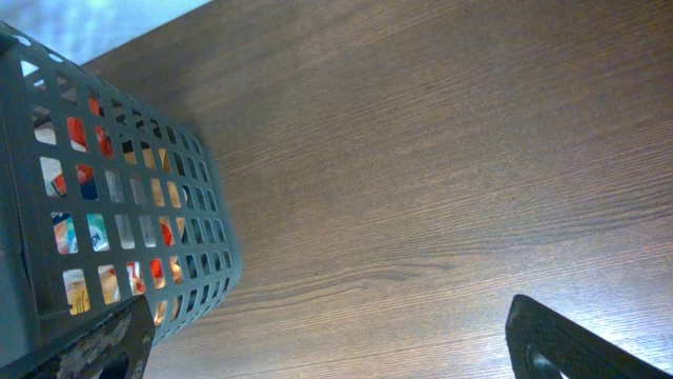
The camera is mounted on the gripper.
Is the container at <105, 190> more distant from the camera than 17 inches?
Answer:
No
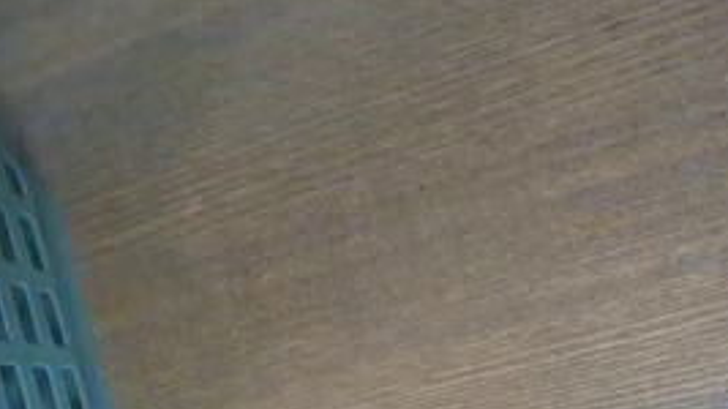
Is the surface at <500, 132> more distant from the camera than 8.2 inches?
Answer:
Yes
